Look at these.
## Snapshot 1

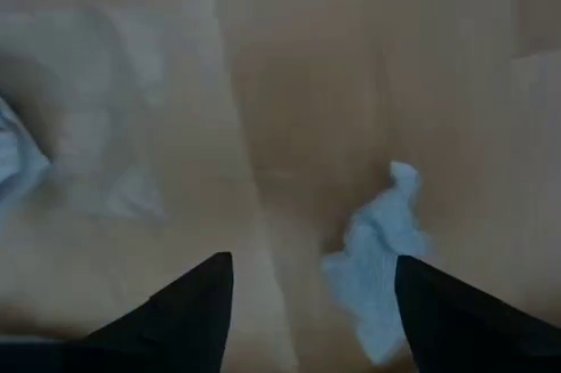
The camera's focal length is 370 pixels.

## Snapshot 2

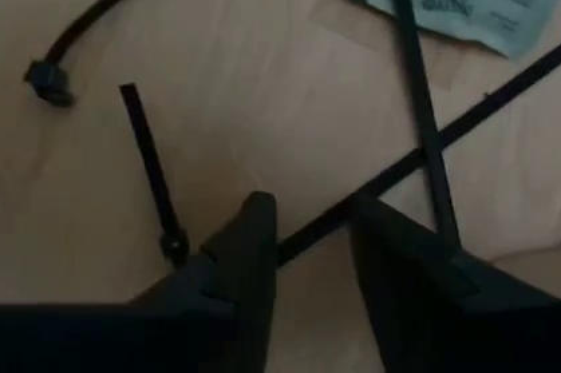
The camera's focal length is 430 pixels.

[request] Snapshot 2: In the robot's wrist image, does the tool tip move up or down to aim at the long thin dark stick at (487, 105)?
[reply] up
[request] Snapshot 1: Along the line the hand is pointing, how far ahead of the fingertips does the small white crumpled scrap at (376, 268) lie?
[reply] 1.6 centimetres
